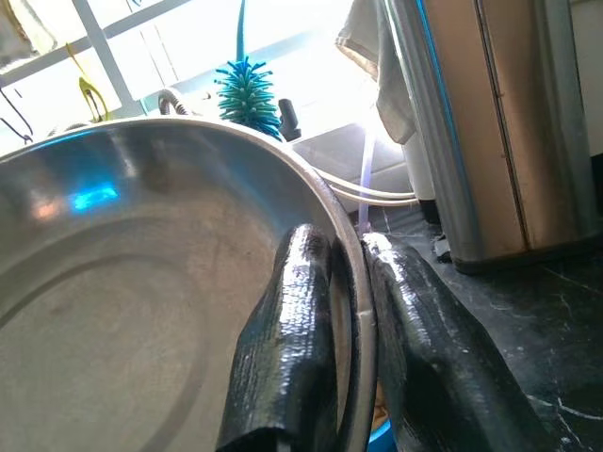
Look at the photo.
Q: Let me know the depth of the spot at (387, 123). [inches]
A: I'd estimate 15 in.
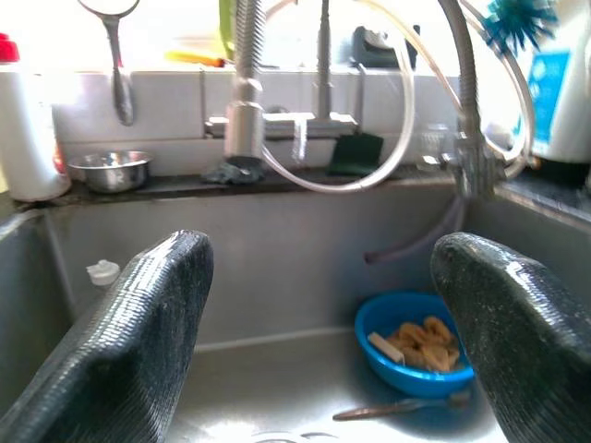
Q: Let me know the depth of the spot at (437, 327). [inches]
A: I'd estimate 20 in.
